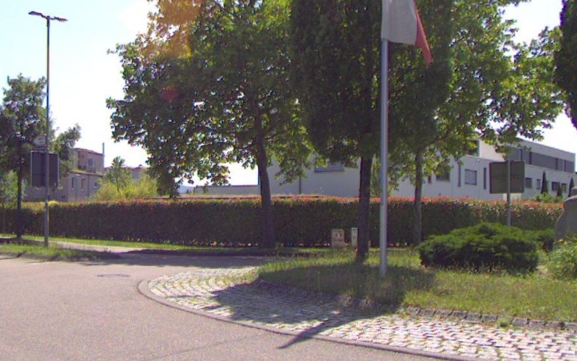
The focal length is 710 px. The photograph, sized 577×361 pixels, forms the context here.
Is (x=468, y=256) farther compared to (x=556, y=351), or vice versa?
(x=468, y=256)

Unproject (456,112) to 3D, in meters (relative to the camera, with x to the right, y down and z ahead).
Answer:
(6.41, -2.56, 30.40)

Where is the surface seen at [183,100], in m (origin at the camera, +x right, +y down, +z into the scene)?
(-4.09, -2.96, 27.43)

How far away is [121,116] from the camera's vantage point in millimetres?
27746

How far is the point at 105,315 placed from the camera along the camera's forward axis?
28.2 feet

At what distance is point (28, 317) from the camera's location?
835 centimetres

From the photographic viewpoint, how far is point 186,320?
857cm

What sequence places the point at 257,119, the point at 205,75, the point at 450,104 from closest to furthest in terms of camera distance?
the point at 205,75 < the point at 450,104 < the point at 257,119

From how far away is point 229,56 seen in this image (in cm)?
2449

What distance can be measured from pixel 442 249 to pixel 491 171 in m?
20.9

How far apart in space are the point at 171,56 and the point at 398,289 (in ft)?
53.8

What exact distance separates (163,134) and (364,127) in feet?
58.7

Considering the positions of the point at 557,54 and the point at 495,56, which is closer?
the point at 557,54

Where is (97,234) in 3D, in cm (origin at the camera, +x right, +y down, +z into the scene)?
(-1044, 282, 3805)

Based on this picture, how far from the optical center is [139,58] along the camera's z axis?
27633 mm

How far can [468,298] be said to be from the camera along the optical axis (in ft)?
32.3

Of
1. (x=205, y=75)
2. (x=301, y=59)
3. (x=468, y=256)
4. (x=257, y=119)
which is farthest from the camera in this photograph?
(x=257, y=119)

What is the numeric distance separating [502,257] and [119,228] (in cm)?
3189

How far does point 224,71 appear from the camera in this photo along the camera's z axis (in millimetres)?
24576

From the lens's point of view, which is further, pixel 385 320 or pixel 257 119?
pixel 257 119

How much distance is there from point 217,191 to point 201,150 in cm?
1223

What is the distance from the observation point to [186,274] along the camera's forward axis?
13.8m

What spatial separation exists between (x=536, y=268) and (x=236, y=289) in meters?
5.03
